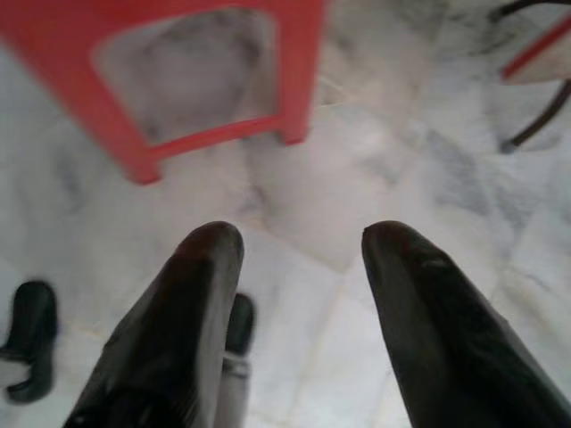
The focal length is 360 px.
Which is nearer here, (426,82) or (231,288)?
(231,288)

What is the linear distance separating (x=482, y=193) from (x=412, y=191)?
146 mm

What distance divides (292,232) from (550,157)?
0.56 meters

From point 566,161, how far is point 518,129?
115mm

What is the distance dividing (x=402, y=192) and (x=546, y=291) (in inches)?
13.86

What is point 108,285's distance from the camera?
0.64m

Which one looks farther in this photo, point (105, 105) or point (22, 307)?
point (22, 307)

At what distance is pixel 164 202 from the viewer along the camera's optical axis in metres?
0.66

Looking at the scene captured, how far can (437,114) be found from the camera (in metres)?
0.75

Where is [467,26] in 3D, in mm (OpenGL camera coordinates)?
(424, 423, -831)

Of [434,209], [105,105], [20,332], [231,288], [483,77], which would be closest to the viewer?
[231,288]

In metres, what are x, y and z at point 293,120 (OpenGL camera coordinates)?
(0.014, 0.136, -0.559)

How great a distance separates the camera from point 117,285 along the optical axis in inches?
25.06

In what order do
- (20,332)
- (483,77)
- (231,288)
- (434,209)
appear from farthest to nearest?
(483,77) → (434,209) → (20,332) → (231,288)

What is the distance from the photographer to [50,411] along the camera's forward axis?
2.006ft

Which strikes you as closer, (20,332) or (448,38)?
(20,332)

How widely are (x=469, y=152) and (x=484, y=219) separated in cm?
14.0

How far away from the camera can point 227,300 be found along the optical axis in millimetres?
80

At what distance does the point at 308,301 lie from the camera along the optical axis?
66.4 cm

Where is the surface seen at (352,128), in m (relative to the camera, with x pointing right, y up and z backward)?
(0.133, 0.157, -0.706)

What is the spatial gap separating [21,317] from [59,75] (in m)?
0.47

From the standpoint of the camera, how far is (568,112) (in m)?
0.78

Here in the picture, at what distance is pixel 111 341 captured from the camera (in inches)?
2.73
